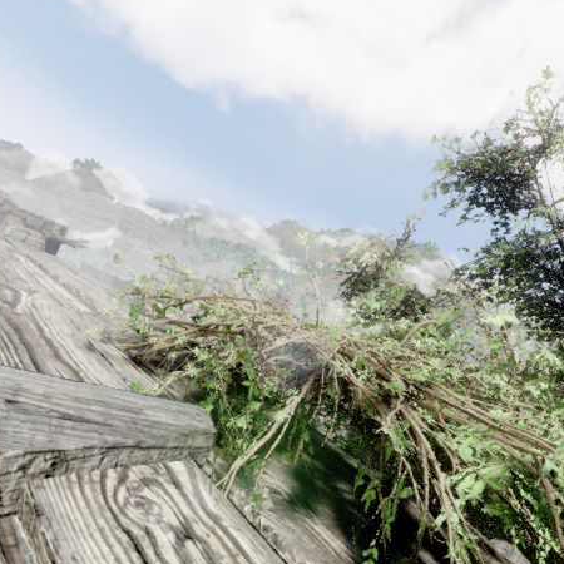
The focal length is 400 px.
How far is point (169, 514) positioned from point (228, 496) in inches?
12.2

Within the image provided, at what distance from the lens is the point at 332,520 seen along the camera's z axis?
1.45m

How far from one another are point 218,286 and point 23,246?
18.6 metres

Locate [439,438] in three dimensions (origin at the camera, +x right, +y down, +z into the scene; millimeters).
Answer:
(479, 475, 1179)

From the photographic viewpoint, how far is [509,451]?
1129mm

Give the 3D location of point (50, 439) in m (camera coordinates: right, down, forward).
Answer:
(-0.59, 0.41, 1.06)

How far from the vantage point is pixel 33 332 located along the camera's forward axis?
1.87 meters

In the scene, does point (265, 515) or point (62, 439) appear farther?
point (265, 515)

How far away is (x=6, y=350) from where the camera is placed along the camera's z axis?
5.24 feet

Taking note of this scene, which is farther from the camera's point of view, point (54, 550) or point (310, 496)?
point (310, 496)

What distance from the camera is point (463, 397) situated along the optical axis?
131 cm

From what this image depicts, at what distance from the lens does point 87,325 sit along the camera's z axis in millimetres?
2453

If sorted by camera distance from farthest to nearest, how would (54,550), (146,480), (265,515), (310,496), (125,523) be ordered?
1. (310,496)
2. (265,515)
3. (146,480)
4. (125,523)
5. (54,550)

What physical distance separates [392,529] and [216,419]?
900mm

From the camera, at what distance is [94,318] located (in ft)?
8.96

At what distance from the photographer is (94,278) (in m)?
4.61

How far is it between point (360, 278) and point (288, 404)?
715cm

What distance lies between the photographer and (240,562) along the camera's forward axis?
1.02 meters

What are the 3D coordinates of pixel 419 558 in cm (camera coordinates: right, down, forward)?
(51, 102, 143)

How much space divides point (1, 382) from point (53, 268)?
133 inches

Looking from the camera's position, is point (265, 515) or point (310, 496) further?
point (310, 496)

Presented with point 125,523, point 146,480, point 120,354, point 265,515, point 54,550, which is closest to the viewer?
point 54,550

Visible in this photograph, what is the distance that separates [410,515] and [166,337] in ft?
4.85
